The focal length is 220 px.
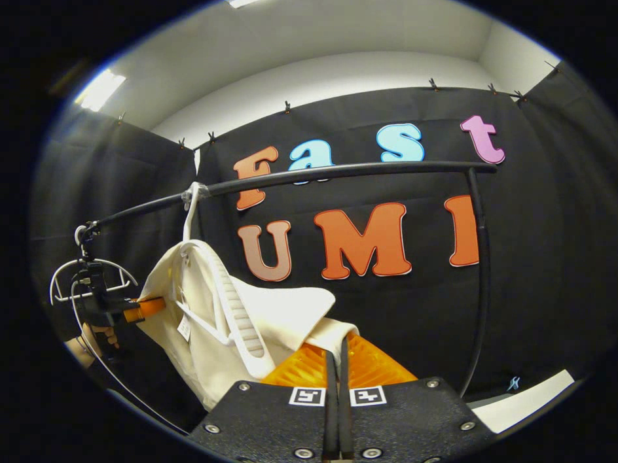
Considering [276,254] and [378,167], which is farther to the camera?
[276,254]

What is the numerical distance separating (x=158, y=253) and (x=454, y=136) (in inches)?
62.10

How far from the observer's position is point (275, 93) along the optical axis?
109.6 cm

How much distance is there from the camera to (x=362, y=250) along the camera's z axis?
2.672 feet

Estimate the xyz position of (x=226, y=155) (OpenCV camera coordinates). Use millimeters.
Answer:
(-550, -553, 1199)

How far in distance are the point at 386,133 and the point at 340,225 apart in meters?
0.519

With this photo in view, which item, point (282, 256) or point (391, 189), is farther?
point (282, 256)

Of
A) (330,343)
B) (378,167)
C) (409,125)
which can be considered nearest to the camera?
(330,343)

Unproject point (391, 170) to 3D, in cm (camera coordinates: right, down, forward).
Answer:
(10.8, -9.4, 25.1)

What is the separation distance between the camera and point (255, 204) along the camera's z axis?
1.050 meters

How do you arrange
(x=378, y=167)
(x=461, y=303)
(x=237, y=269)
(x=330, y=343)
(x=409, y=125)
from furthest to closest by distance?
(x=237, y=269)
(x=409, y=125)
(x=461, y=303)
(x=378, y=167)
(x=330, y=343)

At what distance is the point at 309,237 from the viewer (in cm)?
91.5

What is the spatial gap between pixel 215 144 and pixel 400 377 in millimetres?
1607

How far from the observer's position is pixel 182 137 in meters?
1.342

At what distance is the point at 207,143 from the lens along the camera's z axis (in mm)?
1303

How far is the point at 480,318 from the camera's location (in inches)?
8.77

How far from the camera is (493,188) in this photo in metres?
0.595

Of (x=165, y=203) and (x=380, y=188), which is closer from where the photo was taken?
(x=165, y=203)

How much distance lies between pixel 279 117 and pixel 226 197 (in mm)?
622

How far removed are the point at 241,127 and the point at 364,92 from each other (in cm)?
80.7

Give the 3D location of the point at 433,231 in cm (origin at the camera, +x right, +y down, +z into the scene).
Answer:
(48.0, -0.3, 70.4)

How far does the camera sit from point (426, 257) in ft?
2.328

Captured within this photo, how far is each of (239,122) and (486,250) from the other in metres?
1.519
